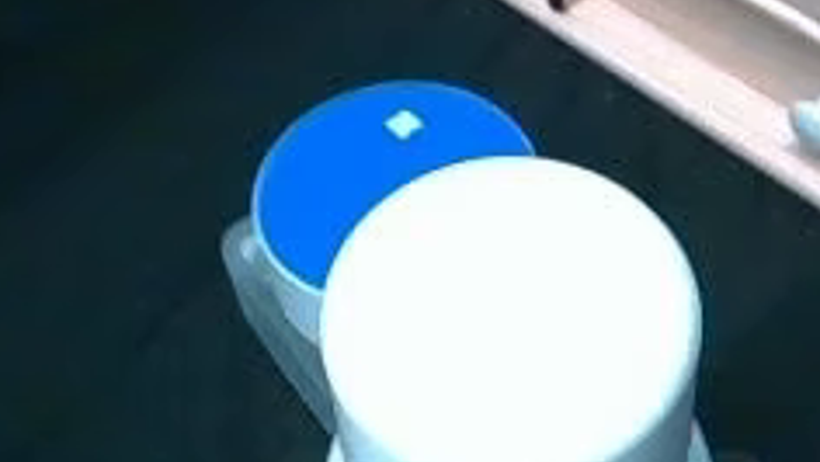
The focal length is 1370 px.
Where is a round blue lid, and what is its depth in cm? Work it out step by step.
Location: (376, 140)
Endpoints: (258, 235), (478, 95)
Size in pixels = √((478 − 258)² + (235 − 95)²) = 261 px
Real size ≈ 5.0 cm
Depth = focal length × real size ÷ size in pixels = 1370 × 5.0 ÷ 261 = 26.2 cm
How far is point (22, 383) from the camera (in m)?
0.299
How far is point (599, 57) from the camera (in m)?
0.348
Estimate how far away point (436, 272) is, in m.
0.127
